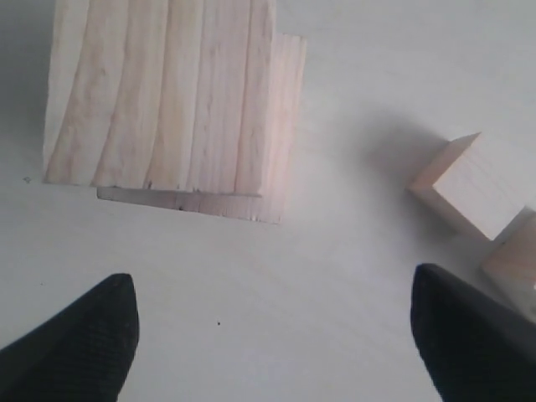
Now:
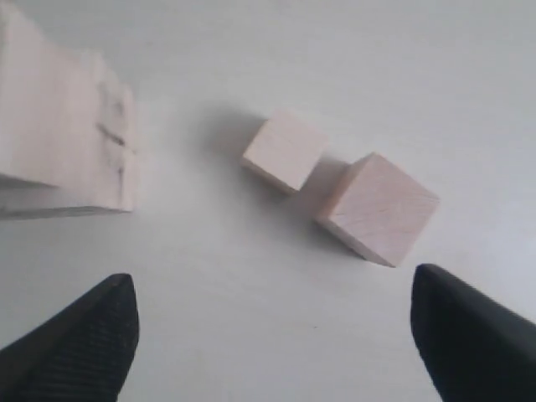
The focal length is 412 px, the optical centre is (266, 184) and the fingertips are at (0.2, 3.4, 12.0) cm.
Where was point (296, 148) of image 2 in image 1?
[498, 190]
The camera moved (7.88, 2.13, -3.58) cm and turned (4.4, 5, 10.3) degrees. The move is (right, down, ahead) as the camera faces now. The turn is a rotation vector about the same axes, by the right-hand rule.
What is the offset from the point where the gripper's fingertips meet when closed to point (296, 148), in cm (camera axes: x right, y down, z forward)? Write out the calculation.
Same point in image 1: (498, 190)
Lens distortion: small
Without the rotation = (498, 190) rotated by (-4.4, -5, -10.3) degrees = (453, 184)
Disparity in x = 453 − 296 = 157 px
Pixels from centre = 453 − 266 = 187 px
Depth = (focal length × move right − pixels from centre × move ahead) ÷ disparity = (412 × 7.88 − 187 × (-3.58)) ÷ 157 = (3246.56 − (-669.46)) ÷ 157 = 3916.02 ÷ 157 = 24.9 cm
Right of the camera = (x − centre x) × depth ÷ focal length = (296 − 266) × 24.9 ÷ 412 = 1.8 cm
Down from the camera = (y − centre y) × depth ÷ focal length = (148 − 184) × 24.9 ÷ 412 = -2.2 cm
Offset = (right, down, depth) − fingertips = (1.8, -2.2, 24.9) − (0.2, 3.4, 12.0) = (1.6, -5.6, 12.9) cm
Between the fingers? no
